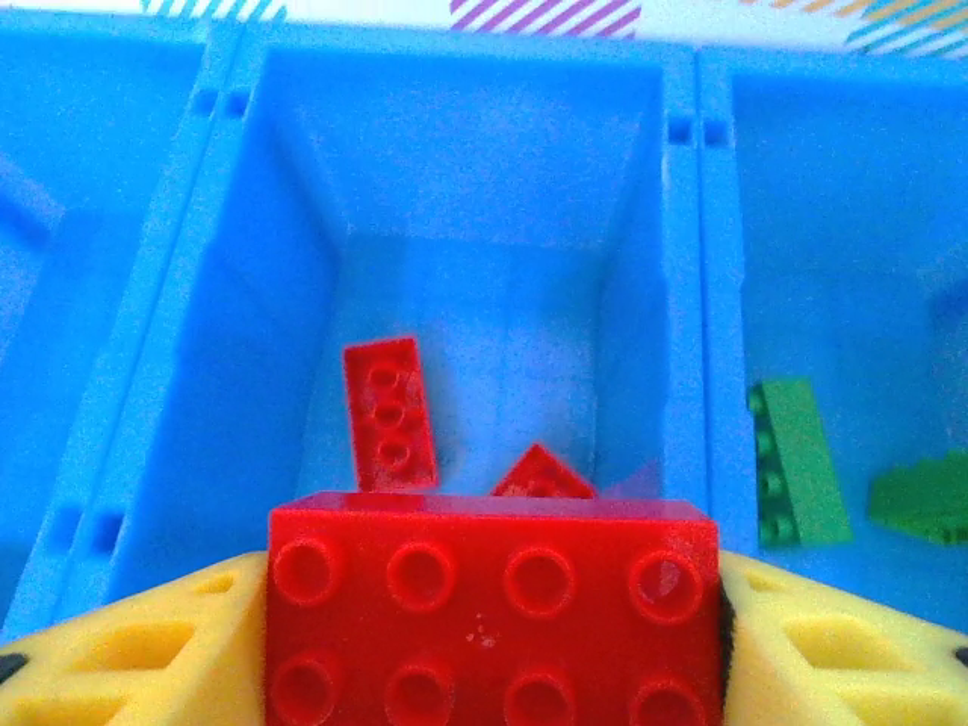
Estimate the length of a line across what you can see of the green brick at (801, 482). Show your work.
Real span ~ 6.4 cm
Edge pixels: (793, 378), (806, 543)
Span in the image = sqrt((806 - 793)**2 + (543 - 378)**2) = 166 px
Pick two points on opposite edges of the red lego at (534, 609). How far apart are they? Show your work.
Real span ~ 5.9 cm
Edge pixels: (268, 609), (717, 609)
Span in the image = 717 - 268 = 449 px
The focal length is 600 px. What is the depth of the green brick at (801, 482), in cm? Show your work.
Depth = focal length * real span / span in the image = 600 * 6.4 / 166 = 23.1 cm
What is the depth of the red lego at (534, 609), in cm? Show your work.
Depth = focal length * real span / span in the image = 600 * 5.9 / 449 = 7.9 cm
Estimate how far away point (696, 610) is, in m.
0.07
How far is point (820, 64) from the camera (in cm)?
18.7
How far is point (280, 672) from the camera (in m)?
0.08
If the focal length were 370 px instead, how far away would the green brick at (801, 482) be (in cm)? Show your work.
Depth = focal length * real span / span in the image = 370 * 6.4 / 166 = 14.3 cm
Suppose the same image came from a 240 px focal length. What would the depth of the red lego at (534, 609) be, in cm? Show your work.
Depth = focal length * real span / span in the image = 240 * 5.9 / 449 = 3.2 cm
